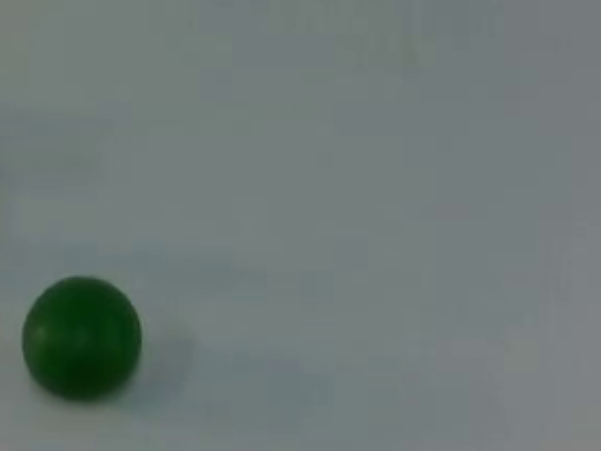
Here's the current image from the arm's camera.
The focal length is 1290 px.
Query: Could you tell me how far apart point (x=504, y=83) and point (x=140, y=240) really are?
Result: Around 19.4cm
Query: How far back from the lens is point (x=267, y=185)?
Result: Around 55.4cm
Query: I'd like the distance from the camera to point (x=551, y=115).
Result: Around 60.0cm
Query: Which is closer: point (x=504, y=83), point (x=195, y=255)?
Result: Point (x=195, y=255)
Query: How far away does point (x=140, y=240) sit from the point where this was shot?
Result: Around 52.6cm
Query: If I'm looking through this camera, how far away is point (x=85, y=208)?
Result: Around 53.4cm
